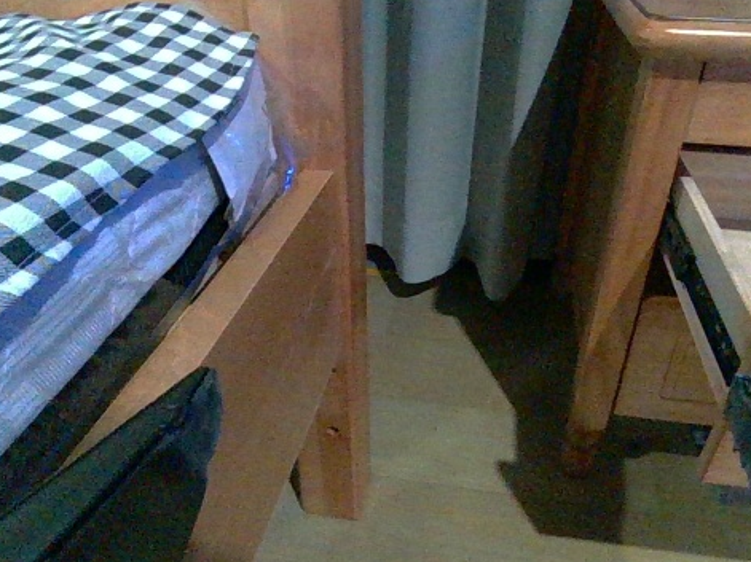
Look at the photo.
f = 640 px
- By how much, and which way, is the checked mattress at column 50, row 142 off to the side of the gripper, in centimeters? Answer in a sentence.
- The sideways correction needed to align the end effector with the checked mattress at column 50, row 142 is 14.7 centimeters left.
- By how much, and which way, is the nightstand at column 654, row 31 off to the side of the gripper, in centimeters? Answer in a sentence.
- The sideways correction needed to align the end effector with the nightstand at column 654, row 31 is 15.2 centimeters right.
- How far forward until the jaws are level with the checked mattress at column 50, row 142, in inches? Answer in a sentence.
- The forward distance from the fingertips along the approach axis to the checked mattress at column 50, row 142 is 6.1 inches.
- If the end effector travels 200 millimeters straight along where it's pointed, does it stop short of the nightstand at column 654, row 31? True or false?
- True
